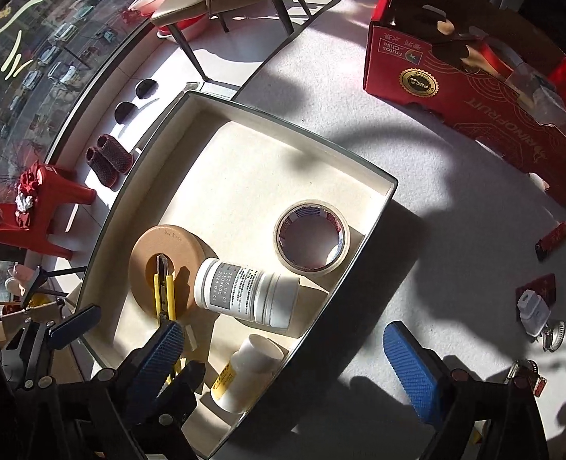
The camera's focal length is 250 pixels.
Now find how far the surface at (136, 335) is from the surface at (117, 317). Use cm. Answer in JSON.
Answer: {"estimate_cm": 3.3}
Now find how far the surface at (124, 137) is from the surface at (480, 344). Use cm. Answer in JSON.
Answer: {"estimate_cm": 102.5}
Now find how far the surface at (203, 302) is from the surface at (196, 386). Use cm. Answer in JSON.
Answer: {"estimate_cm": 6.0}
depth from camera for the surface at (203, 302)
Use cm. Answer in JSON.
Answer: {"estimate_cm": 16.0}
